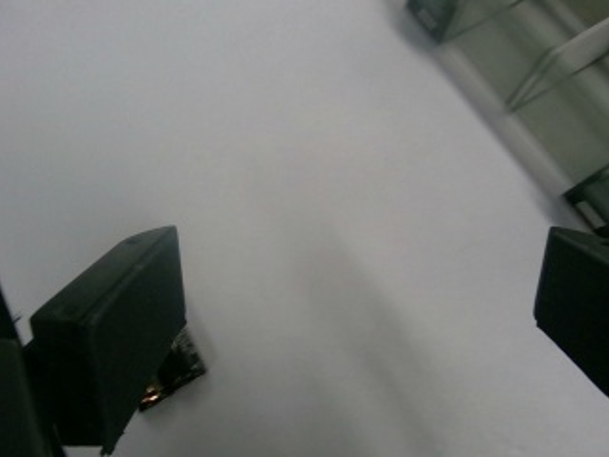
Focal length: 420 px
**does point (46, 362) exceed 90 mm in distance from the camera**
No

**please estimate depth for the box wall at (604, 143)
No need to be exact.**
151 mm

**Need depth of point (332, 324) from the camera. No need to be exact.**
169 mm

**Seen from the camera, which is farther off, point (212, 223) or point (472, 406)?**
Point (212, 223)

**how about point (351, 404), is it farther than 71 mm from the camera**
Yes

